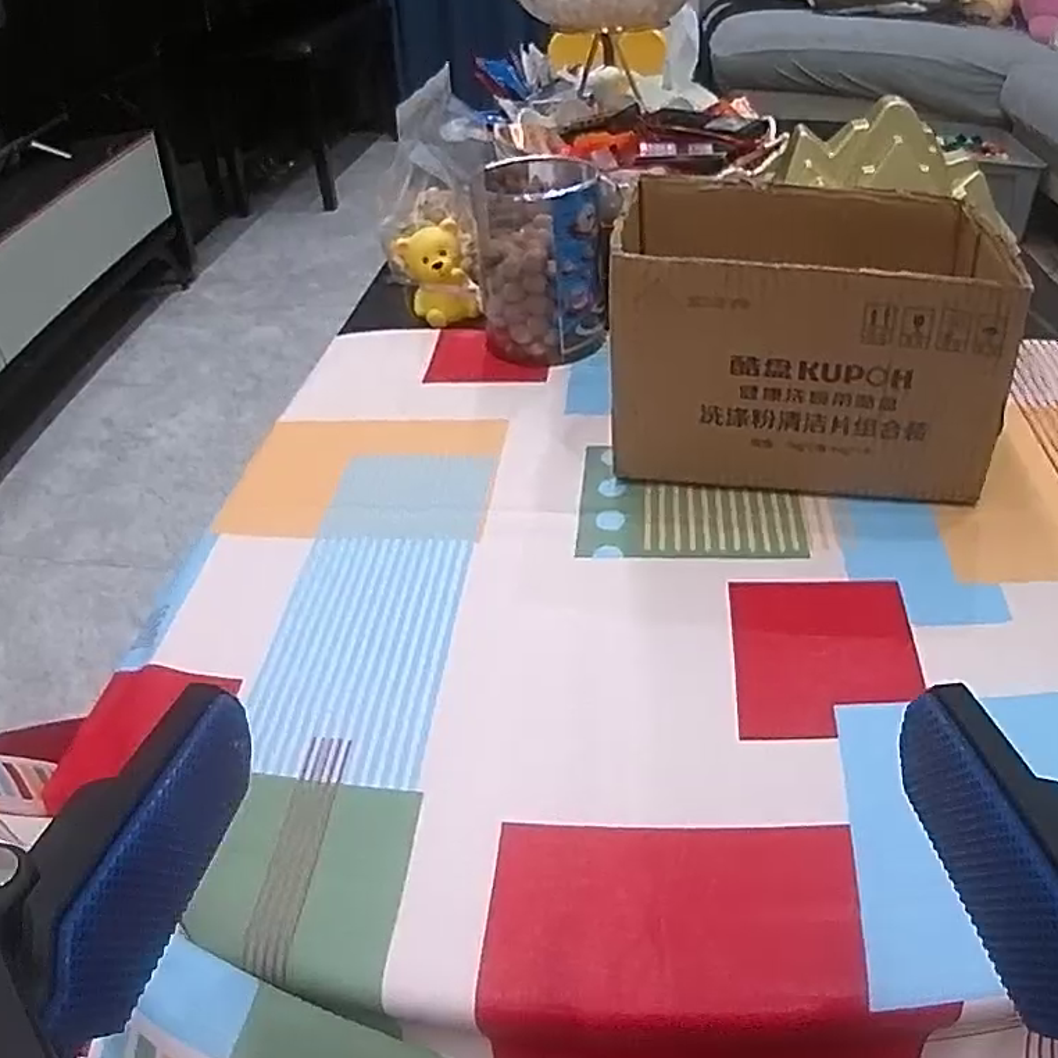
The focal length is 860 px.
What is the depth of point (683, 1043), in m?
0.271
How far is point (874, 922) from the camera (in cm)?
29.4
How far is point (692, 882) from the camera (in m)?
0.319
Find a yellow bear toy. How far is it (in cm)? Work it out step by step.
Pixel: (426, 253)
Edges: (422, 226), (450, 325)
Apparent size = √((450 - 422)² + (325 - 226)²) = 103 px
Real size ≈ 8.7 cm
Distance = focal length × real size / apparent size = 860 × 8.7 / 103 = 72.6 cm
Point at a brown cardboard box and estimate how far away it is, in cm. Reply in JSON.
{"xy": [819, 342], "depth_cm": 44.8}
